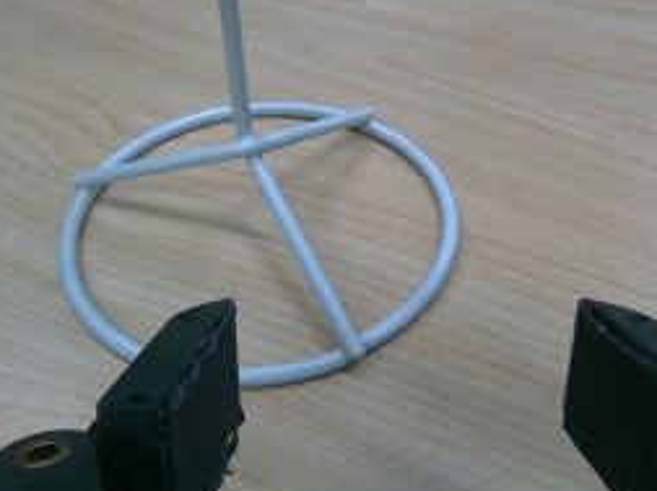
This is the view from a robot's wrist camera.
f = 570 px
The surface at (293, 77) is 0.0 inches above the table.
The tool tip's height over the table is 1.9 inches.
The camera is 5.5 inches above the table.
